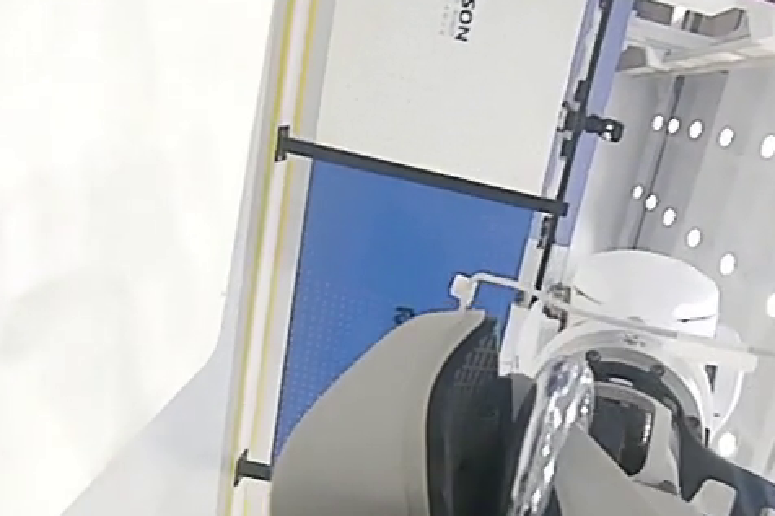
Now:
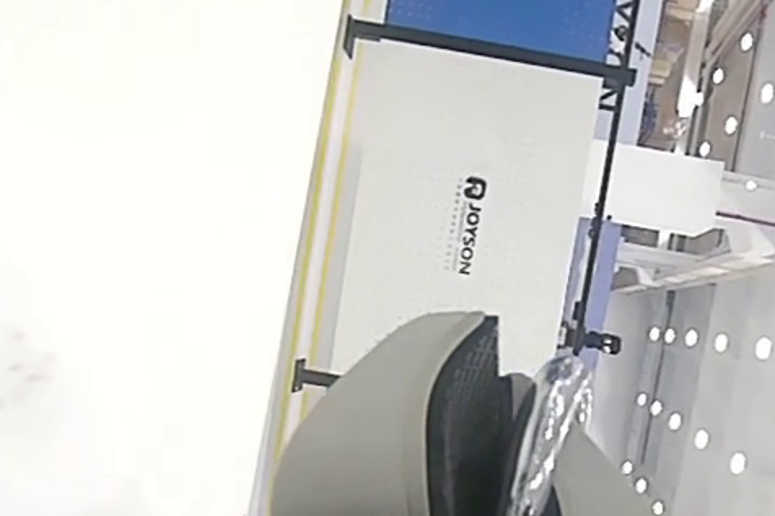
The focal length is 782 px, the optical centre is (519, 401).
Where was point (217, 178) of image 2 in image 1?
out of view
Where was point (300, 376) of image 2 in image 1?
[283, 145]
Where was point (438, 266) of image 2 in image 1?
[433, 29]
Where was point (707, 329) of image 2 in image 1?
[713, 122]
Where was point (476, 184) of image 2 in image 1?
out of view
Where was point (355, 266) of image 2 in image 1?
[341, 23]
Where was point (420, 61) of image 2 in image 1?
out of view
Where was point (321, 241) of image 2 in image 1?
out of view
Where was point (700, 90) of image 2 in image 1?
out of view
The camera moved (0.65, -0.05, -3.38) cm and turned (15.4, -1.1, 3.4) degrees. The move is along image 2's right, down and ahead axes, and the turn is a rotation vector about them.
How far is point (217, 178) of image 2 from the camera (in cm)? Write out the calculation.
In image 1: out of view, so can't triangulate
Estimated depth ≈ 52.1 cm
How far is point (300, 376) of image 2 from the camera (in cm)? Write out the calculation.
In image 1: (283, 145)
Lens distortion: small
With the camera's turn undone = (283, 145) rotated by (-15.4, 1.1, -3.4) degrees = (302, 377)
Disparity in x = 302 − 300 = 2 px, too small to triangulate
Estimated depth ≈ 359.8 cm
